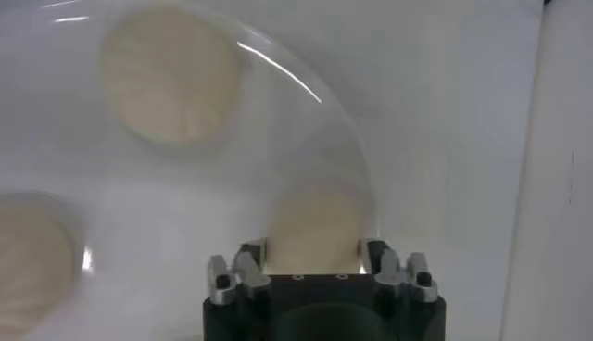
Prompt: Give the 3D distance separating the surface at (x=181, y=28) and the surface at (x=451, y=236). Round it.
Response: Estimated: 28 centimetres.

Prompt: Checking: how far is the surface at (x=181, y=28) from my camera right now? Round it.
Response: Estimated at 19 centimetres.

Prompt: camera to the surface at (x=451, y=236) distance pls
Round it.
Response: It's roughly 29 centimetres from the lens.

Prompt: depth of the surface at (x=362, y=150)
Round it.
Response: Estimated at 26 centimetres.

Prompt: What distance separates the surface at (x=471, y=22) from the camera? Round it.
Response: The surface at (x=471, y=22) sits about 29 centimetres away.

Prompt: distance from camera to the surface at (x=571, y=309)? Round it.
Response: It's 27 centimetres away.

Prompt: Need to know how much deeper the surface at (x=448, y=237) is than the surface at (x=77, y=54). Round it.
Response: Just about 7 centimetres.

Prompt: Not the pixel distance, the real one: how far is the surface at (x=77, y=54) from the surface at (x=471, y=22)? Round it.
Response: Just about 33 centimetres.

